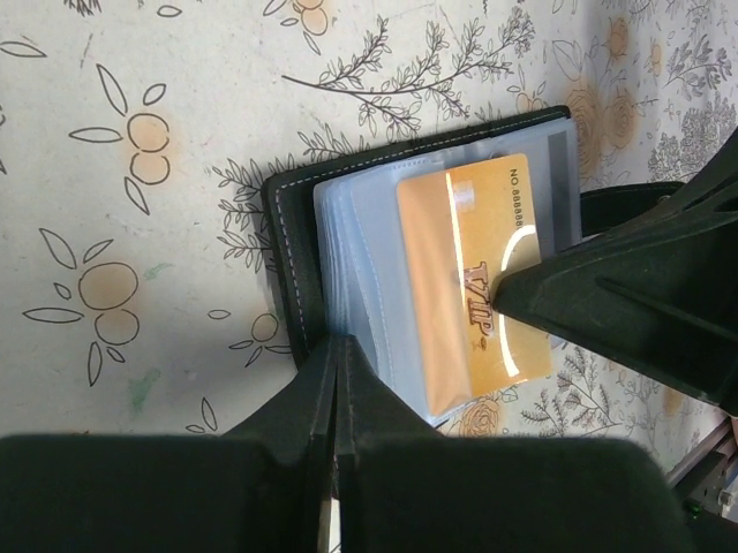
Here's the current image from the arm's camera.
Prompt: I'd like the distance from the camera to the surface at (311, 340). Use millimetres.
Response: 142 mm, roughly.

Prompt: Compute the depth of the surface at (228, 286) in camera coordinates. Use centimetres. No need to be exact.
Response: It's roughly 13 cm from the lens.

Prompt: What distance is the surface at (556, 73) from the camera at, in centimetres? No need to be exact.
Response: I'd estimate 22 cm.

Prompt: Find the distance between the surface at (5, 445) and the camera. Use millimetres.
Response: 32 mm or so.

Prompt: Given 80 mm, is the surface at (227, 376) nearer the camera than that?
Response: No

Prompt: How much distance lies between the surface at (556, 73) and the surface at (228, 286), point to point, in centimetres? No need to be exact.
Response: Somewhere around 17 cm.

